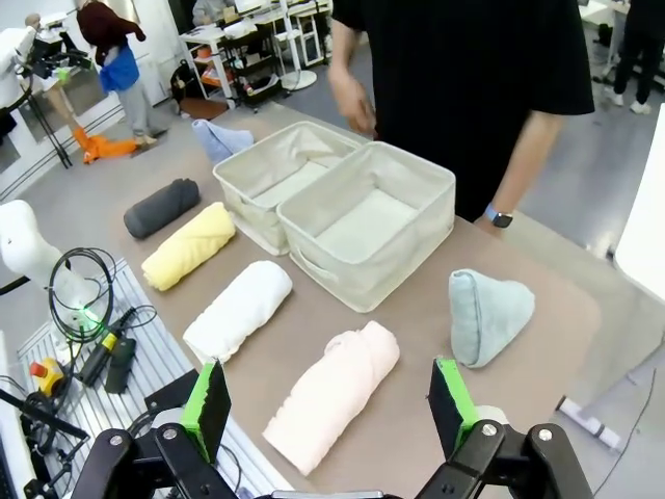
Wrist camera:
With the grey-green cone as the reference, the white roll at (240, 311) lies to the left in the picture.
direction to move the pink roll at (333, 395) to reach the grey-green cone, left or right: right
